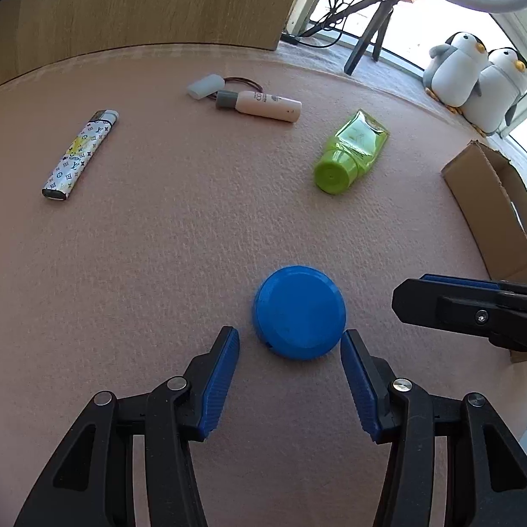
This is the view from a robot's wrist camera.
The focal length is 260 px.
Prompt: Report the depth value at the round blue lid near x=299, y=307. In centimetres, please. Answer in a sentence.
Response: The range from the camera to the round blue lid near x=299, y=307 is 13.0 centimetres.

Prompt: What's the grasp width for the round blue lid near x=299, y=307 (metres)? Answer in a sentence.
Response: To grasp the round blue lid near x=299, y=307, the gripper must open about 0.049 metres.

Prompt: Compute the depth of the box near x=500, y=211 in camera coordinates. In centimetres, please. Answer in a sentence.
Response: The camera sees the box near x=500, y=211 at a depth of 20.5 centimetres.

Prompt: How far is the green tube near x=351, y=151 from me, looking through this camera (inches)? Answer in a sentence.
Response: The camera sees the green tube near x=351, y=151 at a depth of 7.3 inches.

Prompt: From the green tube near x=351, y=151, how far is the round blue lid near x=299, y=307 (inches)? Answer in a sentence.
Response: The direct distance between the green tube near x=351, y=151 and the round blue lid near x=299, y=307 works out to 5.1 inches.

